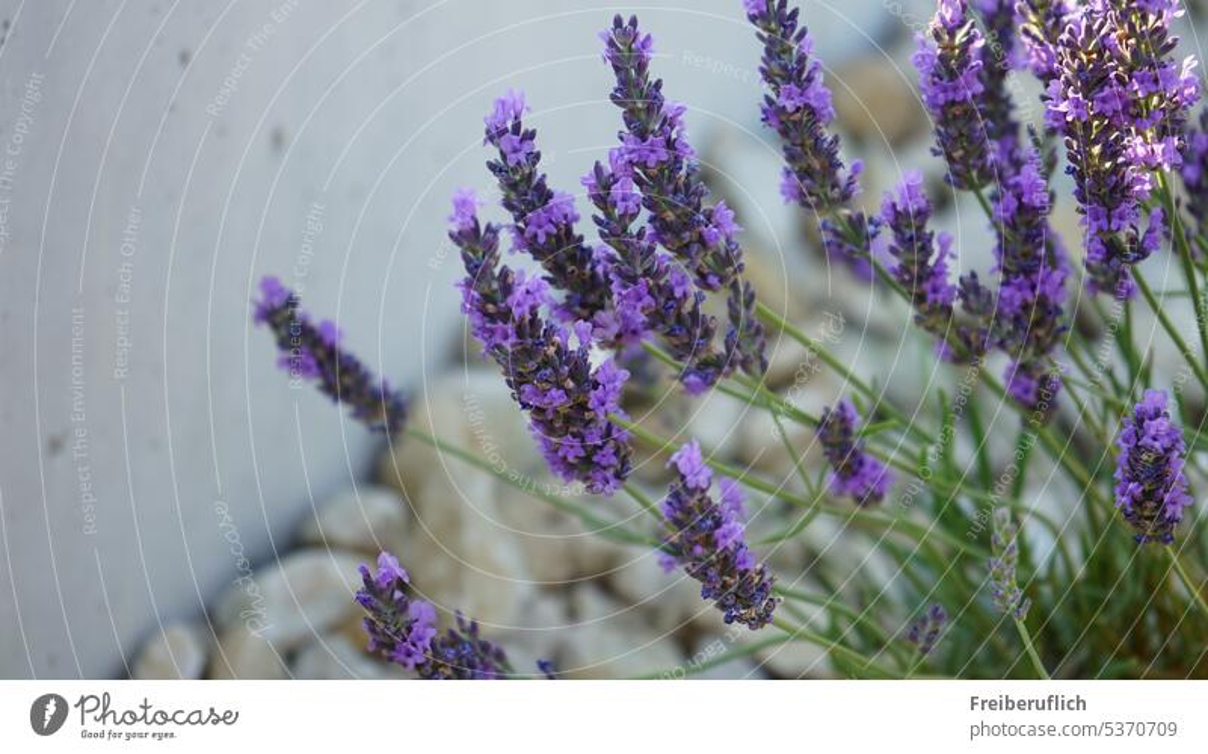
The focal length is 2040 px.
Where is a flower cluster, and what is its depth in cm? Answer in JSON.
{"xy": [677, 188], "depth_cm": 34.5}
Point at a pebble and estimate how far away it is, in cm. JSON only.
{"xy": [293, 599], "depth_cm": 49.9}
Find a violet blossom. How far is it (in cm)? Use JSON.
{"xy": [542, 361], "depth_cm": 34.1}
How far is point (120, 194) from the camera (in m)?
0.444
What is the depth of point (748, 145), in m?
0.642
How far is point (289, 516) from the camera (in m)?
0.538
